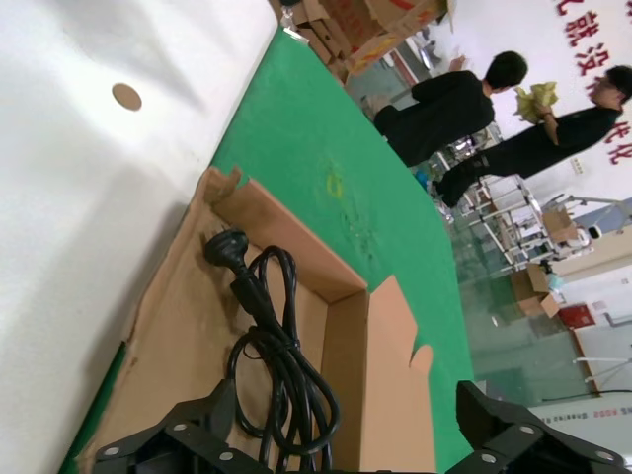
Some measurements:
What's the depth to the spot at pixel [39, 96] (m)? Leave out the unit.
0.274
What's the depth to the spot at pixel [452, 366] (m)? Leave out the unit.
0.633
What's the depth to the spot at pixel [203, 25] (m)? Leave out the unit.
0.476
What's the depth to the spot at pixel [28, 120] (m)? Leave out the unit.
0.261
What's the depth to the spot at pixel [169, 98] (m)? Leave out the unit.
0.377
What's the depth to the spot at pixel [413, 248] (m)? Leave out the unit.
0.709
